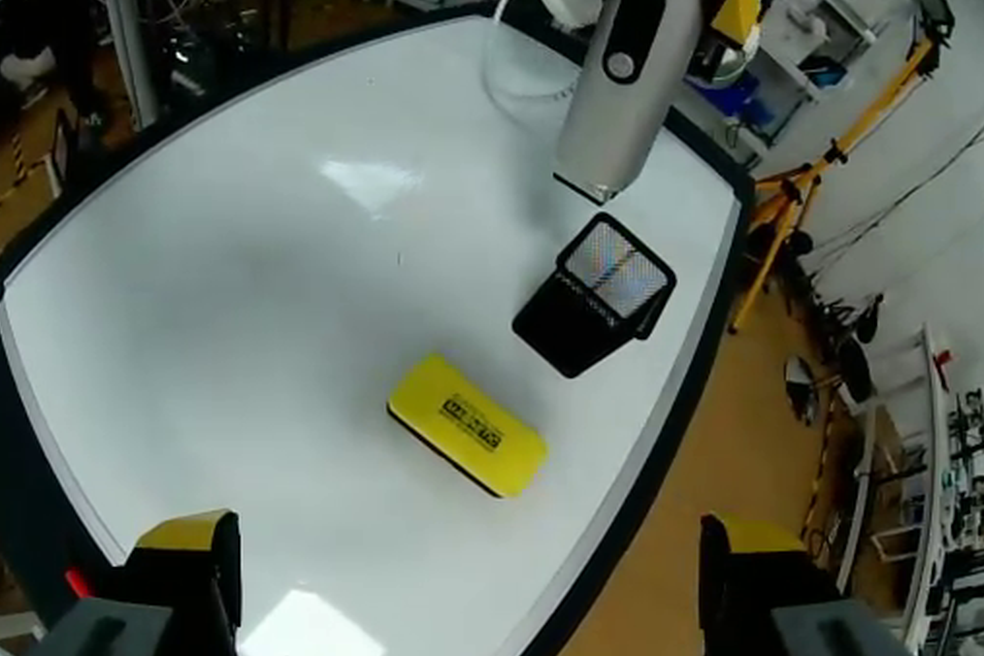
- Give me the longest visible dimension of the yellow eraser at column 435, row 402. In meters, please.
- approx. 0.109 meters
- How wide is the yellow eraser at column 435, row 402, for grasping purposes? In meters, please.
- approx. 0.049 meters
